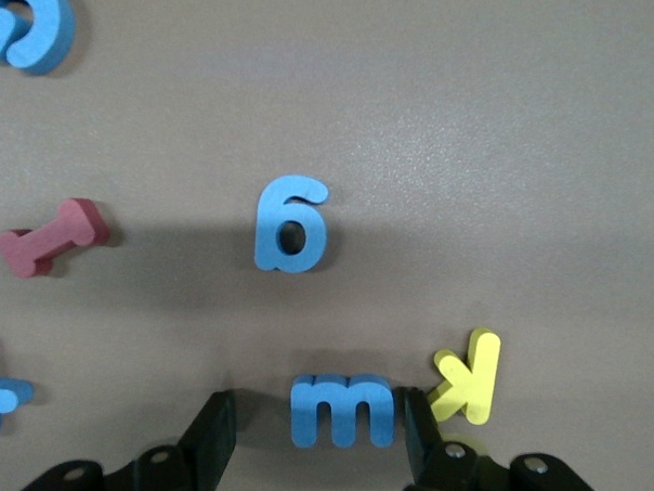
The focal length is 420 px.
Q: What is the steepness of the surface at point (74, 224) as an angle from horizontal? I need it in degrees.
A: 1°
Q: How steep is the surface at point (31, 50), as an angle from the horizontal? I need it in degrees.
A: 1°
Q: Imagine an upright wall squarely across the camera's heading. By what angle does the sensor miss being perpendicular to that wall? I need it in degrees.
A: 5°
